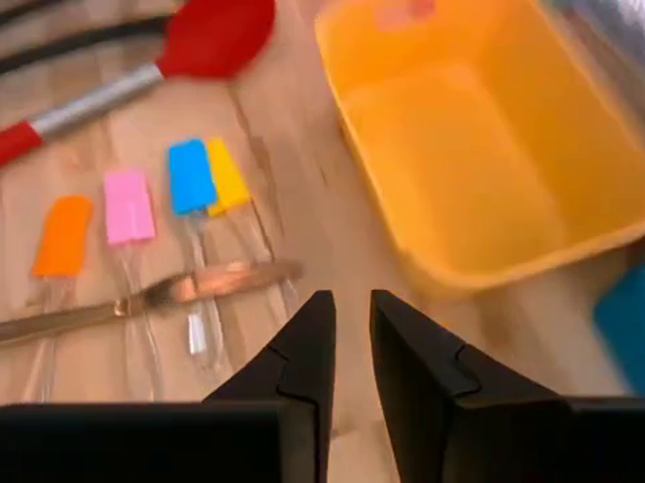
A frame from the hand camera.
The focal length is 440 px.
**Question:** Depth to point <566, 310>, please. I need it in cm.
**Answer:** 28.2 centimetres.

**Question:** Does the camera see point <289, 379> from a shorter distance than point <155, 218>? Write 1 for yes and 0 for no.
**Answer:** 1

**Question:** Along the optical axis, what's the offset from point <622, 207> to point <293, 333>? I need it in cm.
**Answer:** -16.4 centimetres.

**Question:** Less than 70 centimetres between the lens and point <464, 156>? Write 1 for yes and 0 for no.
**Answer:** 1

